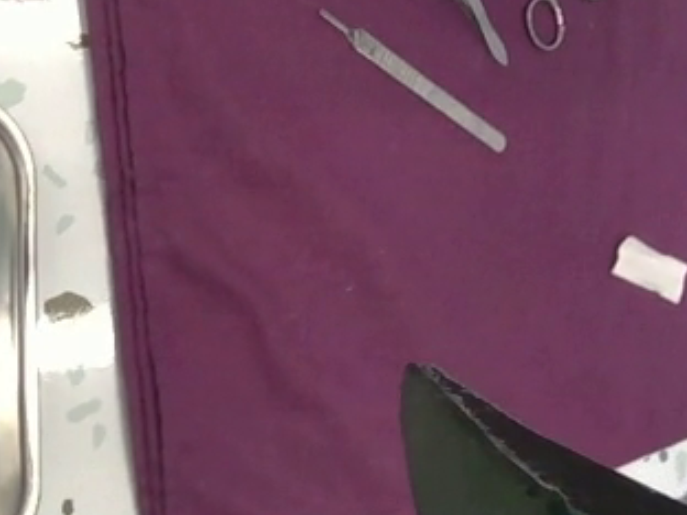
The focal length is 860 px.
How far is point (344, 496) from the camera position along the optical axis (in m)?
0.404

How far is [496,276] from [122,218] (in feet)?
0.669

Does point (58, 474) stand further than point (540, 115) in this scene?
No

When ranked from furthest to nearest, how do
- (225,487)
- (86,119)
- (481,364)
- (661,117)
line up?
(661,117) > (481,364) > (225,487) > (86,119)

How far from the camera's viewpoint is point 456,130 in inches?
16.41

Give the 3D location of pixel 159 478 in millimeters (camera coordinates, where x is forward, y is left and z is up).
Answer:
(345, 75, -90)

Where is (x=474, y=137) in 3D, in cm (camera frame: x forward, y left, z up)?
(42.4, -6.2, 5.8)

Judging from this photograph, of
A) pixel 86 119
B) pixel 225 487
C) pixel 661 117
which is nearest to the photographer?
pixel 86 119

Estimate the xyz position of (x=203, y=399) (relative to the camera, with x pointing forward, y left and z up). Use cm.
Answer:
(35.2, 5.8, -5.9)

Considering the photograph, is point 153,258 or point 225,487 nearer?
point 153,258

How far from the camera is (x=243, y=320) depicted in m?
0.358

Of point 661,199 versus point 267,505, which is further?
point 661,199

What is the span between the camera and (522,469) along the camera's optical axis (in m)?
0.099

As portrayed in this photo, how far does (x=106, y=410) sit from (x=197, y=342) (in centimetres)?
4.5

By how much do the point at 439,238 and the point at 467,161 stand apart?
40 millimetres

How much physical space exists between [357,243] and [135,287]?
0.354 ft

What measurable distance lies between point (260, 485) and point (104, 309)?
0.356 feet

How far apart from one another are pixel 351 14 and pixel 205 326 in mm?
148

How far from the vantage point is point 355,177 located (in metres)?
0.384

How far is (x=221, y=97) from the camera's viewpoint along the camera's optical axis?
1.109ft

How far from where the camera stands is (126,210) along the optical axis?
0.321m

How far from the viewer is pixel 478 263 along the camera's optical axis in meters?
0.436

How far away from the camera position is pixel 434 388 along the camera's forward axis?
0.131 m
